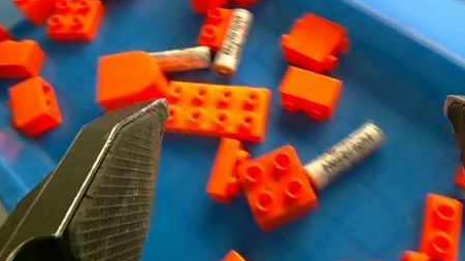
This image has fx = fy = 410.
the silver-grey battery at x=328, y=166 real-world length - 0.04m
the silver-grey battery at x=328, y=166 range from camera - 0.20m
